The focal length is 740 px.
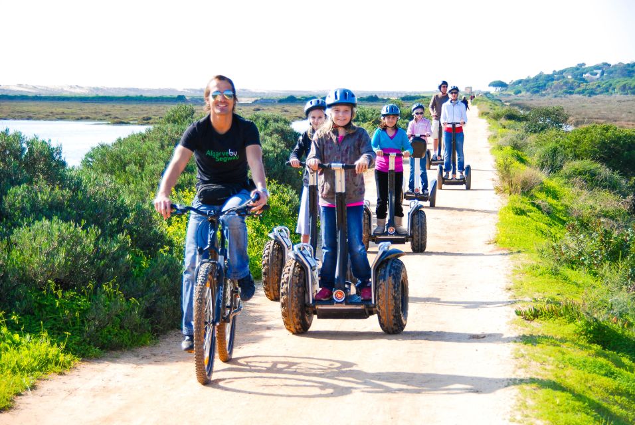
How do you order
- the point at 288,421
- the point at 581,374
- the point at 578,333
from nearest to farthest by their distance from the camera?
the point at 288,421 < the point at 581,374 < the point at 578,333

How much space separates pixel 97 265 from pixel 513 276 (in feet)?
17.5

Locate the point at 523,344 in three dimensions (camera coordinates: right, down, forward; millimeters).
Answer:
(1866, 1199, 6734)

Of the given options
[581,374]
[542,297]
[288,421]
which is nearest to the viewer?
[288,421]

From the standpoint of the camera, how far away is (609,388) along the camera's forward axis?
5.98m

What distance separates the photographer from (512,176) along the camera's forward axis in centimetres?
1812

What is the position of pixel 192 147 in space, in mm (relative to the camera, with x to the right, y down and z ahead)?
(-954, -501, 5699)

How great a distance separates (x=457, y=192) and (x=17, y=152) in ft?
36.4

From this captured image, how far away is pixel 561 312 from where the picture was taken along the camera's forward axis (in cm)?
766

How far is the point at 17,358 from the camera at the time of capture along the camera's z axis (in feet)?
19.2

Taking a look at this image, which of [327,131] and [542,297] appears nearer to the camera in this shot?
[327,131]

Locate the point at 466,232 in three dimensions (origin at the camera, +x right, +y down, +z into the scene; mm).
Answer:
(2645, 359, 13203)

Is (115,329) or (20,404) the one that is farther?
(115,329)

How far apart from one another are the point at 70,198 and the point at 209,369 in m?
3.90

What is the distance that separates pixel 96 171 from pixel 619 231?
431 inches

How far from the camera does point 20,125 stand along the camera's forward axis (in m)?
47.2

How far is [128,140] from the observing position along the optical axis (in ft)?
65.5

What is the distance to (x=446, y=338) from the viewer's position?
22.9 ft

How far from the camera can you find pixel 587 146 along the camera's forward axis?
101ft

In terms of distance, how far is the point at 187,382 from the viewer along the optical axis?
575 centimetres

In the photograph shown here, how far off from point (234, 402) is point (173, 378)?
812 millimetres

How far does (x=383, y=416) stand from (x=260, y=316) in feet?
10.4

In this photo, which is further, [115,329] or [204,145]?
[115,329]
